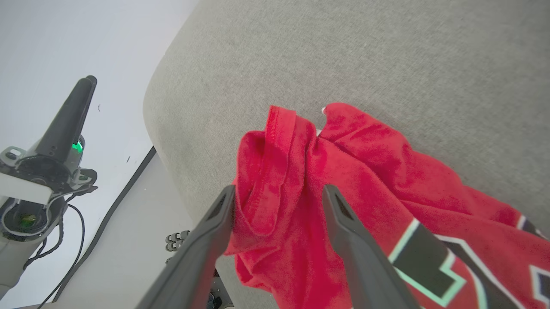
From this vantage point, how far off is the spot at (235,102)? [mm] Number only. 268
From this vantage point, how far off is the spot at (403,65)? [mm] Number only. 173
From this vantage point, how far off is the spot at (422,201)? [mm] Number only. 118
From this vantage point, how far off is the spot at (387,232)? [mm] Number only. 105
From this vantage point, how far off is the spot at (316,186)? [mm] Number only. 126
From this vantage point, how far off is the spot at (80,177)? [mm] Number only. 234
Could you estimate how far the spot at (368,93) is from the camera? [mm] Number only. 182
